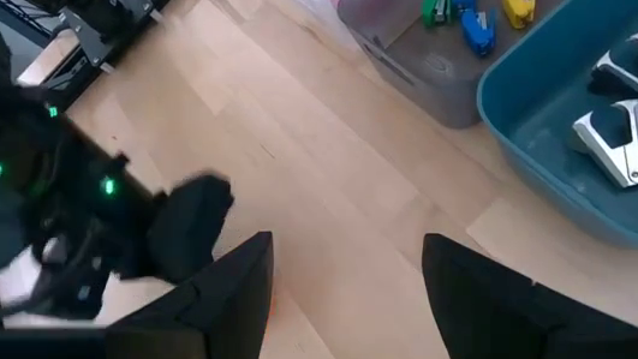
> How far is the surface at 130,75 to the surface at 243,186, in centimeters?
29.3 centimetres.
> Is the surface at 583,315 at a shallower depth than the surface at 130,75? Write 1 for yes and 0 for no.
1
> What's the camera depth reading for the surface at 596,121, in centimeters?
26.5 centimetres.
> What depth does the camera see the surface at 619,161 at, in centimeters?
25.4 centimetres.
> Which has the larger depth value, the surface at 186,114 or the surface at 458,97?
The surface at 186,114.
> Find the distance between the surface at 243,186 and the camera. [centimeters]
40.0 centimetres.
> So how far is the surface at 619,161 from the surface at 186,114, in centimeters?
42.4 centimetres.
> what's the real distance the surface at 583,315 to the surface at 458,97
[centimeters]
23.2 centimetres.
